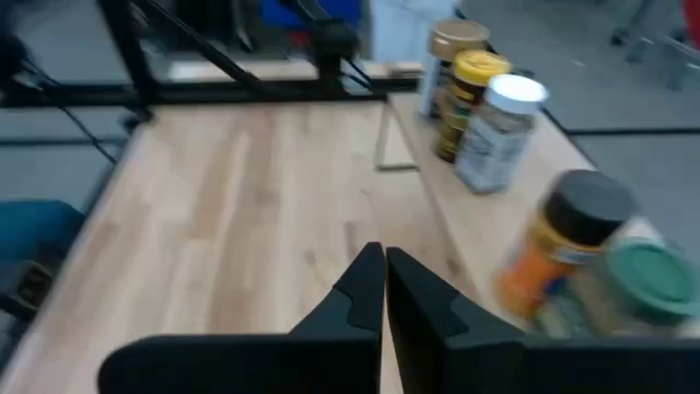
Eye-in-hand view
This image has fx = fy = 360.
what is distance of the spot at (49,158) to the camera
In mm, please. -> 1543 mm.
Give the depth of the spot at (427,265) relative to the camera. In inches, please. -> 18.6 in.
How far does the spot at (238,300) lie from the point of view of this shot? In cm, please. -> 42.8 cm.
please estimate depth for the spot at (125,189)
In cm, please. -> 54.9 cm.
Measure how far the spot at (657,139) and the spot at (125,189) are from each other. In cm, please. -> 253.0 cm.
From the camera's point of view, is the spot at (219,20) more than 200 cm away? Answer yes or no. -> Yes.
